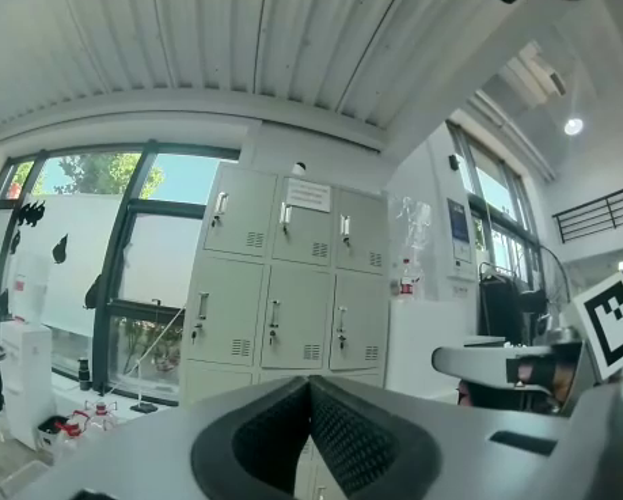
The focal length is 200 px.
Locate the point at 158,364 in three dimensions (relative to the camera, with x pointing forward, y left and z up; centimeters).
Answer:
(119.0, 118.6, -84.5)

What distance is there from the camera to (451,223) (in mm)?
1934

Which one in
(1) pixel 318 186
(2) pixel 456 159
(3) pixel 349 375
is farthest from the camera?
(2) pixel 456 159

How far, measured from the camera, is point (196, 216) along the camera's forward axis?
1.546 m

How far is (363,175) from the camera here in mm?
1741

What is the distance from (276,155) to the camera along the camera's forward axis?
1561mm

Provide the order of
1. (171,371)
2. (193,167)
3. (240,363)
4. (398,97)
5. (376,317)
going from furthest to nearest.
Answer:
(193,167) > (398,97) > (171,371) > (376,317) > (240,363)

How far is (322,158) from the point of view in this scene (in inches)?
65.89

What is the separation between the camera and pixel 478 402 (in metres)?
0.134

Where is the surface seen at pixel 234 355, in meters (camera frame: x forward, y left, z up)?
(0.711, 0.309, -0.411)

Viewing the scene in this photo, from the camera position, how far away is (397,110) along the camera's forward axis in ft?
5.288

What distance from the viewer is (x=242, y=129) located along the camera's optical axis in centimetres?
158.9

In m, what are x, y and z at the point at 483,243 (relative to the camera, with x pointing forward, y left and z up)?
(2.583, -2.584, 0.168)

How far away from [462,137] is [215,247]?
15.054 feet

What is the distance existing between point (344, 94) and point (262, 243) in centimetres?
153.5

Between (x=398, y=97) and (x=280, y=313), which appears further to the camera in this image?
(x=398, y=97)

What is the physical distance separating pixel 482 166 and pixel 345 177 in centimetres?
361.2

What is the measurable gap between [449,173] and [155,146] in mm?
3174

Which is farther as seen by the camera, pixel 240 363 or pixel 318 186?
pixel 318 186

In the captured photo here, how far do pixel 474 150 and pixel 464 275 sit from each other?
323.4 cm

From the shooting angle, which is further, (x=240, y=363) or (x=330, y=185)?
(x=330, y=185)

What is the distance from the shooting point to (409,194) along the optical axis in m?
1.847

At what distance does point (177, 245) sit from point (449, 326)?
195.5 cm
